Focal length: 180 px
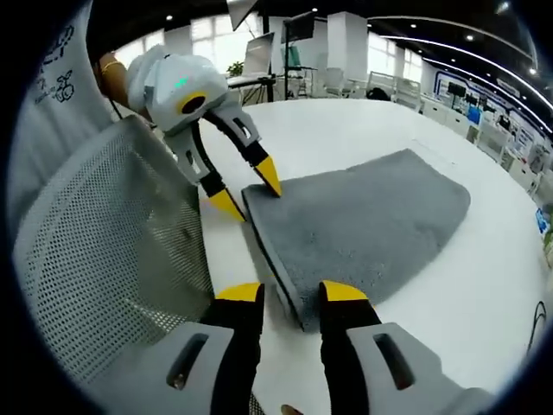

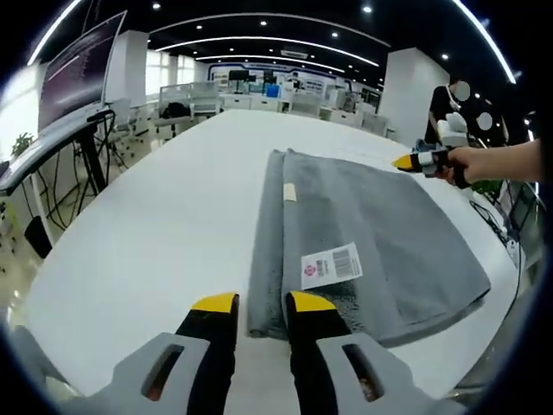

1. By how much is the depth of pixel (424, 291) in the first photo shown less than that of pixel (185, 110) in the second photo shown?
183.1 centimeters.
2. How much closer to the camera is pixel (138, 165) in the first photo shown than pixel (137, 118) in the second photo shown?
213.2 centimeters.
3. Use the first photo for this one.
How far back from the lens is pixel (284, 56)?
153.2 centimeters.
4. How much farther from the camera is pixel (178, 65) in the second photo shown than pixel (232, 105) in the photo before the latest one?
366.6 centimeters.
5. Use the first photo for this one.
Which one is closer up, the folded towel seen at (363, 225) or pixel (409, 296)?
Pixel (409, 296).
